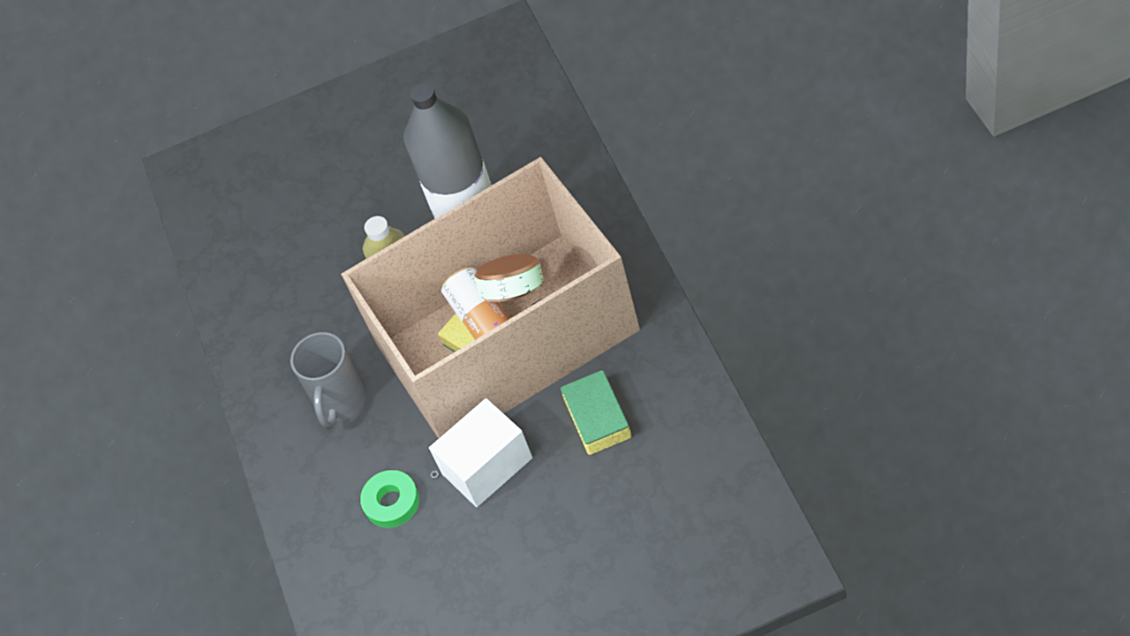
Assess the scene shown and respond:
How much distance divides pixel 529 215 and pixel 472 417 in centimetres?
30.7

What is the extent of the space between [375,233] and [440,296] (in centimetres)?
13.5

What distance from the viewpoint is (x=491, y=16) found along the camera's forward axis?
8.675 feet

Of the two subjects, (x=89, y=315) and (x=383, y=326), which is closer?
(x=383, y=326)

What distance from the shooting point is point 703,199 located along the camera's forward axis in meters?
3.229

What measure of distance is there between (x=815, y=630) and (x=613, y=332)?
0.749 metres

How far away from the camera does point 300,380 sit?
222.4cm

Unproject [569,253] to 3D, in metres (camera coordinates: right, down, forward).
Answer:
(0.007, -0.088, 2.372)

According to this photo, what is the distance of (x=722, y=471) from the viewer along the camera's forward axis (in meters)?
2.154

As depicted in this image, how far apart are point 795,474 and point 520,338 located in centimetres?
88.5

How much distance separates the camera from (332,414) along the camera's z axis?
2.265 metres

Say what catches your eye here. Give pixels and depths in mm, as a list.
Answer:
- box (481, 452): 2145 mm
- can (508, 277): 2177 mm

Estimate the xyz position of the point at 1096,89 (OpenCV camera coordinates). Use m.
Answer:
(0.980, -0.421, 3.193)

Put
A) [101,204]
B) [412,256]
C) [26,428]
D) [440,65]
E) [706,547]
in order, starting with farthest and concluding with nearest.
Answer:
1. [101,204]
2. [26,428]
3. [440,65]
4. [412,256]
5. [706,547]

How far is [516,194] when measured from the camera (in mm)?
2276

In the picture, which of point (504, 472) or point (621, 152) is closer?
point (504, 472)

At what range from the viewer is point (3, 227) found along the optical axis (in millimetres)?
3498

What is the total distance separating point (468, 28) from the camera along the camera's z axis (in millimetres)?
2638
